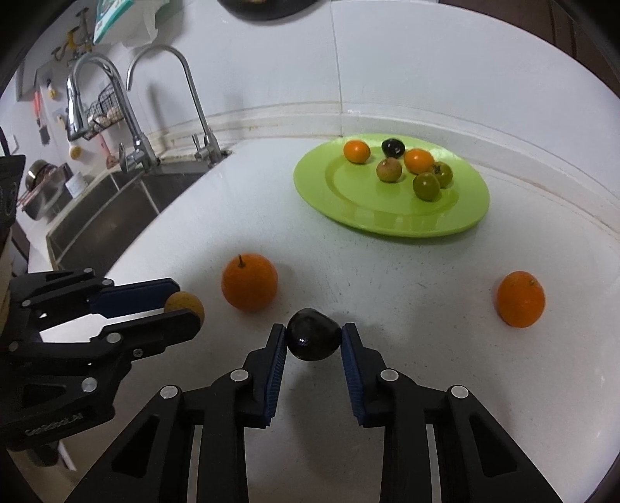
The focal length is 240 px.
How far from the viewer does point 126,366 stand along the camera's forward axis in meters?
0.071

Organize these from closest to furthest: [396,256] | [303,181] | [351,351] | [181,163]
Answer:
[351,351] < [396,256] < [303,181] < [181,163]

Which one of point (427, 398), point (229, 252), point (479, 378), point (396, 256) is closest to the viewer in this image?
point (427, 398)

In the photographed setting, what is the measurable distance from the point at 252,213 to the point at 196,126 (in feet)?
1.290

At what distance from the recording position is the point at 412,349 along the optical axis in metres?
0.133

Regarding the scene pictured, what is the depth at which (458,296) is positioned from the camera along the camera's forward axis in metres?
0.151

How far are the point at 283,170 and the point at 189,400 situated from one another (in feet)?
0.946

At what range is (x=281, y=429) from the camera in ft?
0.367

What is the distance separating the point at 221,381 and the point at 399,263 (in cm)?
15.0

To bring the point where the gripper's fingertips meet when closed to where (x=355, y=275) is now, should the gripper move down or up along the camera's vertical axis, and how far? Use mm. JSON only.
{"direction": "up", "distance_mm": 30}

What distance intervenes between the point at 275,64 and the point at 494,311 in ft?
1.454

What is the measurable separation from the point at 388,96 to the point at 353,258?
271 millimetres

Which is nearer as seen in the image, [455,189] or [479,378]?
[479,378]

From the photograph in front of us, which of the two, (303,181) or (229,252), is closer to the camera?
(229,252)

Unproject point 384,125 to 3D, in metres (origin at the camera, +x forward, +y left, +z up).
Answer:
(0.303, -0.106, 0.211)

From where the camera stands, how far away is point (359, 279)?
0.172 m

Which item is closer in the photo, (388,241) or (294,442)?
(294,442)

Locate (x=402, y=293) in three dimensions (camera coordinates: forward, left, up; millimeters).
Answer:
(160, -63, -19)

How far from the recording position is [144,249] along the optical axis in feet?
0.761

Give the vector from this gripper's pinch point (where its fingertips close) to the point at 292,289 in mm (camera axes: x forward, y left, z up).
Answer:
(44, 16, 19)

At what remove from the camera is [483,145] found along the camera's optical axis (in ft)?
0.817

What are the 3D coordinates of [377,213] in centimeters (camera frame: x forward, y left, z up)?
(19.9, -5.6, 4.6)

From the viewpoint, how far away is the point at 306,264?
0.613 feet

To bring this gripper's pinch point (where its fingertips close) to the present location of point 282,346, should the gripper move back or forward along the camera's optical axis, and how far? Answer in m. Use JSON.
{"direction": "back", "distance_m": 0.026}

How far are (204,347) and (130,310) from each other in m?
0.060

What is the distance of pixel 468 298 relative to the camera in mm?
148

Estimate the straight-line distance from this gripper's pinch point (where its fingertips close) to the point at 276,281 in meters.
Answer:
0.046
